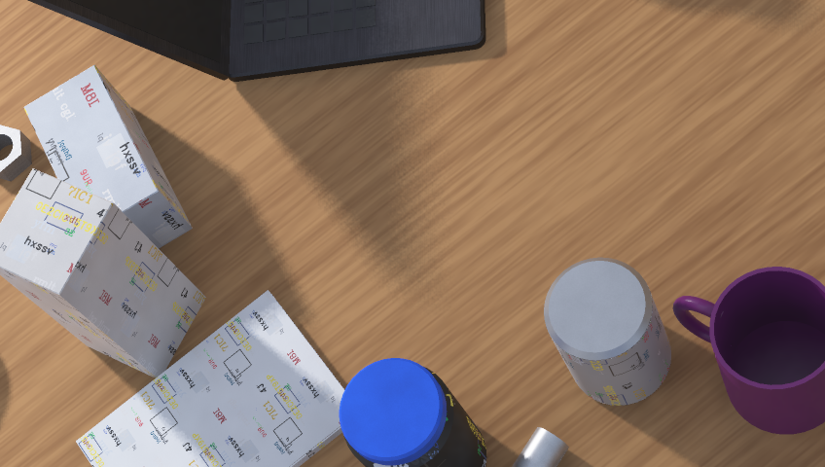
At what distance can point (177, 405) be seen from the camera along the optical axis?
1.45 metres

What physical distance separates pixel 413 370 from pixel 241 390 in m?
0.21

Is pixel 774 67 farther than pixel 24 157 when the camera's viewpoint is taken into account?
No

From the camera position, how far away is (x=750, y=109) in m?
1.43

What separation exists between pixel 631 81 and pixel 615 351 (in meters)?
0.28

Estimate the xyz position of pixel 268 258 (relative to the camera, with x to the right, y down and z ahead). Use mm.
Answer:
(-113, 19, 1487)

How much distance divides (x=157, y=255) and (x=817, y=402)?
0.48m

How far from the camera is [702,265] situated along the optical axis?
4.576 ft

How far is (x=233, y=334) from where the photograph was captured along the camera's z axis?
145.8cm

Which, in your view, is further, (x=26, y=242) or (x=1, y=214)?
(x=1, y=214)

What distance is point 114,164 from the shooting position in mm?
1465

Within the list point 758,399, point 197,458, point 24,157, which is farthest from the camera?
point 24,157

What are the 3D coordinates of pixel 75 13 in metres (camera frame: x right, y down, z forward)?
(-0.256, -0.167, 1.449)

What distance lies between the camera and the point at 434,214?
1.47 meters

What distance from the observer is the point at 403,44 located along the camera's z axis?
1.52 metres

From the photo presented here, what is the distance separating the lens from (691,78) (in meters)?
1.46

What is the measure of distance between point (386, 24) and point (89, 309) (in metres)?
0.35

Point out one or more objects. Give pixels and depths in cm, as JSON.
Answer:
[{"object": "can", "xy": [608, 331], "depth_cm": 127.6}, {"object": "mug", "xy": [768, 346], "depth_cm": 135.5}]
